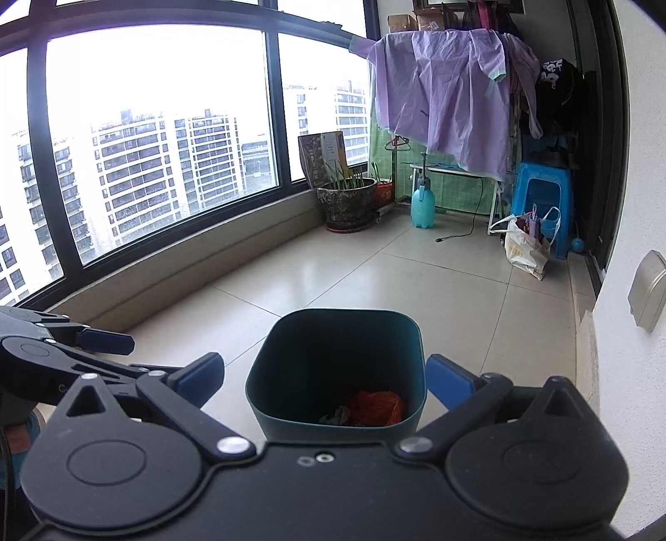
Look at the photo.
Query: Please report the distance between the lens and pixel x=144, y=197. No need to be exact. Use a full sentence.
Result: The distance from the camera to pixel x=144, y=197 is 92 cm.
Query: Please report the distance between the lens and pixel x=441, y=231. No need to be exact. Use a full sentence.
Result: The distance from the camera to pixel x=441, y=231 is 141 cm.
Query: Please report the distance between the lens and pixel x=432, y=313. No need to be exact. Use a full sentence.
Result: The distance from the camera to pixel x=432, y=313 is 89 cm.
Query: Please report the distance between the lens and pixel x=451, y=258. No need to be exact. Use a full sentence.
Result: The distance from the camera to pixel x=451, y=258 is 117 cm.
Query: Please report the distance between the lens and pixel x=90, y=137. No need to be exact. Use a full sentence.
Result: The distance from the camera to pixel x=90, y=137 is 68 cm.
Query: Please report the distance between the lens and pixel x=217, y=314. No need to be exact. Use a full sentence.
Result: The distance from the camera to pixel x=217, y=314 is 97 cm.
